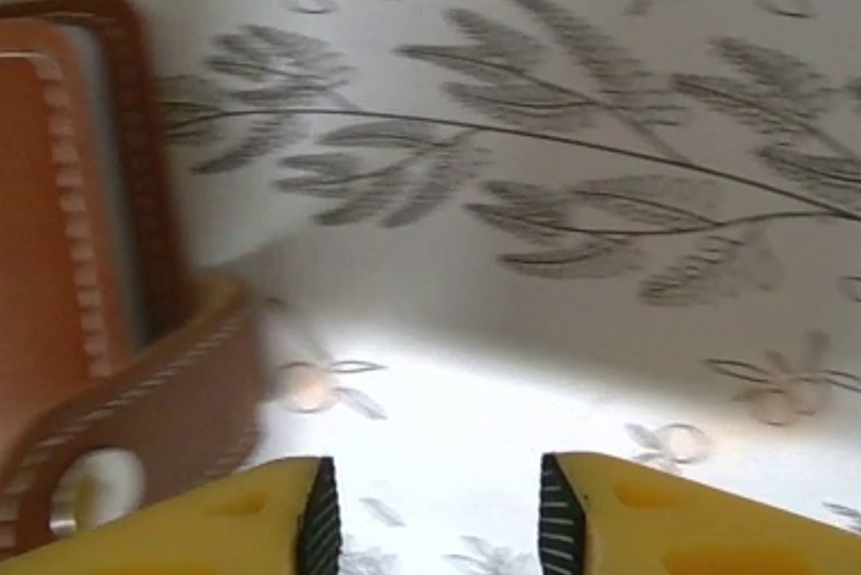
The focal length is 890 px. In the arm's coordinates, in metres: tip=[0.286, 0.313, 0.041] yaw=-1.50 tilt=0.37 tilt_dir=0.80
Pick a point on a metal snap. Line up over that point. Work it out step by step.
Metal snap: at (101, 487)
Going straight down, the gripper lands at: (489, 386)
Offset right in the picture ≈ -0.037 m
Offset up in the picture ≈ -0.001 m
Picture right, in the arm's axes = (cos(yaw), sin(yaw)) = (cos(-1.50), sin(-1.50)) = (0.071, -0.997)
Picture up, in the arm's axes = (-sin(yaw), cos(yaw)) = (0.997, 0.071)
Move = offset right * picture right + offset up * picture up = -0.037 * (0.071, -0.997) + (-0.001) * (0.997, 0.071) = (-0.004, 0.037) m
Target = tip + move = (0.286, 0.313) + (-0.004, 0.037) = (0.282, 0.350) m
Distance to move = sqrt((-0.004)^2 + 0.037^2) = 0.037 m
Lined up before the move (within 0.02 m)? 0.037 >= 0.02, so no
